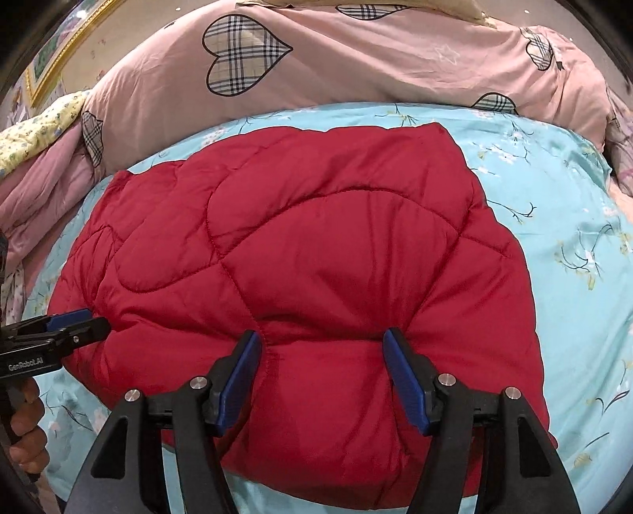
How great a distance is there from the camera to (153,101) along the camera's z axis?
14.40 inches

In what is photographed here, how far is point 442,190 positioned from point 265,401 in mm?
146

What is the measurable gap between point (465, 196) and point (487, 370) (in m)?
0.099

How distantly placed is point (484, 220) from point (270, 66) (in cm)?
48.2

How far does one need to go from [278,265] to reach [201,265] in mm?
45

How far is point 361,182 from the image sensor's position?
13.3 cm

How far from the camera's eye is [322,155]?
0.146m

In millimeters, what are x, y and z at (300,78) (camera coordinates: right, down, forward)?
(-40, -382, 373)

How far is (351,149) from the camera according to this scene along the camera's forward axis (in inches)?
5.79

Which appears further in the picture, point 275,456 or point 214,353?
point 214,353

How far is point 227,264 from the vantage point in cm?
12.0

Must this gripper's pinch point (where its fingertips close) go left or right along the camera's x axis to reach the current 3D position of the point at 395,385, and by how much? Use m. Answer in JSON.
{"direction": "right", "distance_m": 0.029}

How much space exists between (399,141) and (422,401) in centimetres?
16.7

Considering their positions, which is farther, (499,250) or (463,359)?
(499,250)

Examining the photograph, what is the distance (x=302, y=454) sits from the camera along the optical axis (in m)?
0.079

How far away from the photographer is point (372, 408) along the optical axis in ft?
0.294

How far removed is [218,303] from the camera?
0.373ft

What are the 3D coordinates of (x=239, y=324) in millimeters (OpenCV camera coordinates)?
(-40, 27, 114)

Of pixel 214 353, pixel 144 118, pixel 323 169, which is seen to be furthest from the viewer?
pixel 144 118

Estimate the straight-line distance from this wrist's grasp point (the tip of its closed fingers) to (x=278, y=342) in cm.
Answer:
2.7

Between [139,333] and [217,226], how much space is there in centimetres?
7.9

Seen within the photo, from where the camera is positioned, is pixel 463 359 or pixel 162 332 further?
pixel 162 332

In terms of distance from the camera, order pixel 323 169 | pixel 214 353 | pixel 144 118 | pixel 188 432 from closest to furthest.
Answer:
pixel 188 432
pixel 214 353
pixel 323 169
pixel 144 118

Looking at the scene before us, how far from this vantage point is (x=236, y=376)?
0.078 metres

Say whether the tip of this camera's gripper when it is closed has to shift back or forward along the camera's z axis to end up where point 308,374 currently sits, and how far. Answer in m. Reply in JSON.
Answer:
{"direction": "back", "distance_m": 0.028}

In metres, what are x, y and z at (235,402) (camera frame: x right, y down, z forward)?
(-0.030, 0.045, 0.071)

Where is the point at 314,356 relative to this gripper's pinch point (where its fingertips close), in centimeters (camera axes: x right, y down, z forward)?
(-0.4, 0.3, -2.2)
